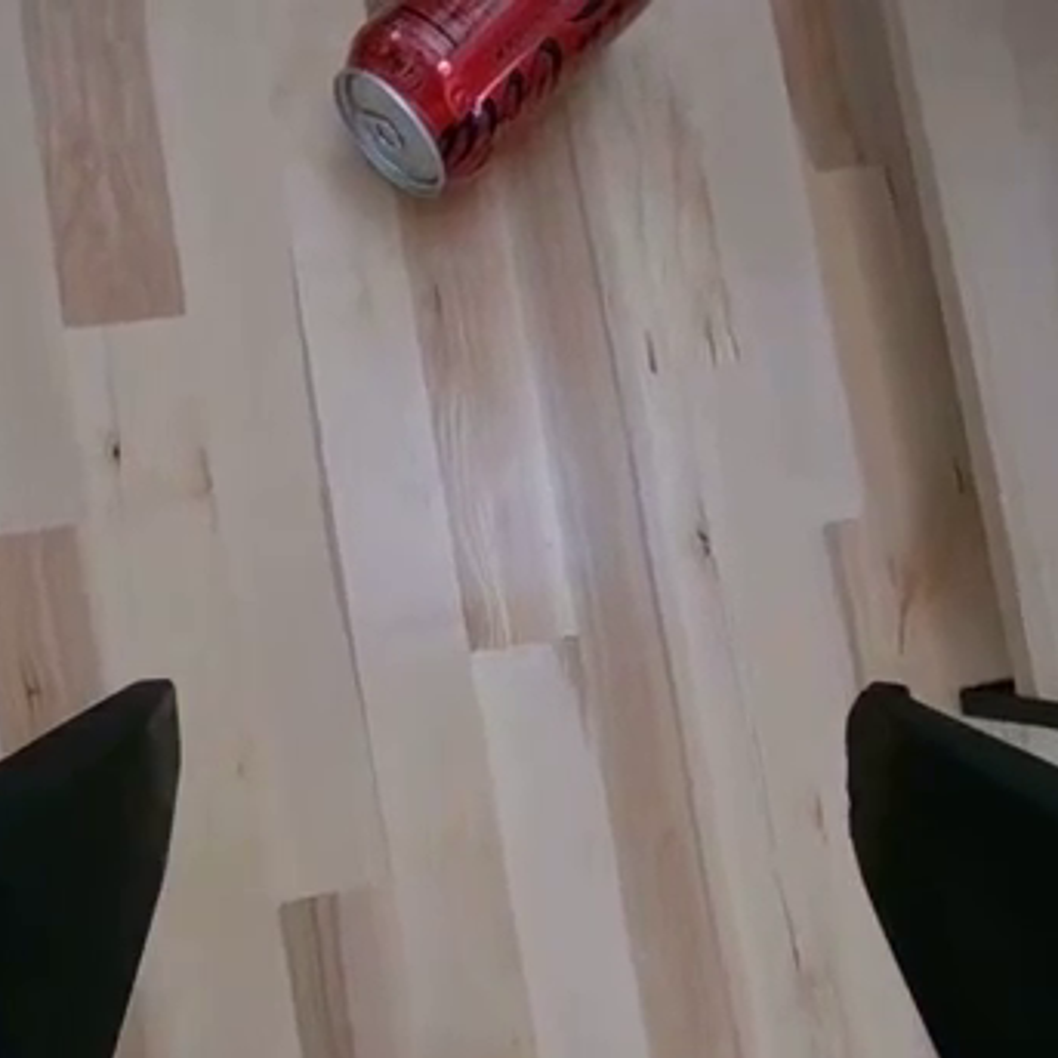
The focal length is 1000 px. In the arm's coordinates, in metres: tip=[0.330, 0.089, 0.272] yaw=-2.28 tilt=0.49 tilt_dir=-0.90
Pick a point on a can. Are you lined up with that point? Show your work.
Can: at (461, 63)
Where the gripper would land: (382, 696)
Gap right in the image ≈ 0.021 m
Gap up in the image ≈ 0.214 m
Image right, in the arm's axes = (cos(yaw), sin(yaw)) = (cos(-2.28), sin(-2.28)) = (-0.651, -0.759)
Image up, in the arm's axes = (-sin(yaw), cos(yaw)) = (0.759, -0.651)
Move = gap right × image right + gap up × image up = 0.021 × (-0.651, -0.759) + 0.214 × (0.759, -0.651) = (0.149, -0.155) m
New position = tip + move = (0.330, 0.089) + (0.149, -0.155) = (0.479, -0.066) m
Length of the move = √(0.149² + (-0.155)²) = 0.215 m
Lined up (within 0.02 m)? 0.215 ≥ 0.02, so no
